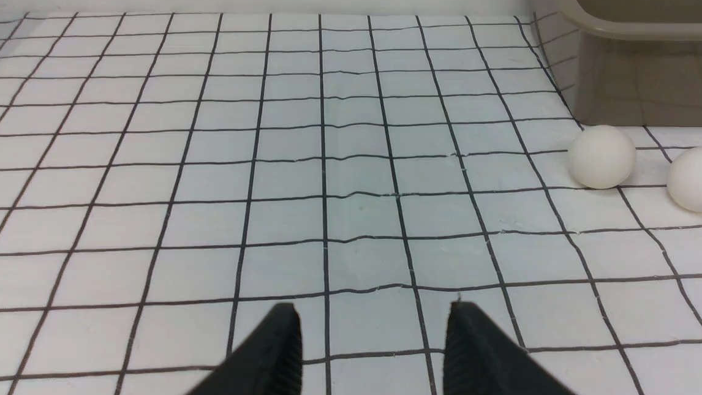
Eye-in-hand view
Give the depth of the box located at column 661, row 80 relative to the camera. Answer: 37.4 cm.
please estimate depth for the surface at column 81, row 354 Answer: 27.1 cm.
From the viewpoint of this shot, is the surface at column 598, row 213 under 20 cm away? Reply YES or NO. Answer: NO.
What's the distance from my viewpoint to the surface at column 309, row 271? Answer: 30.9 cm.
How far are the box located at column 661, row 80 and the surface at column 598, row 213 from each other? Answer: 11.0 cm.
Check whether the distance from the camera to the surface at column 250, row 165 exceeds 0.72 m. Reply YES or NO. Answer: NO.
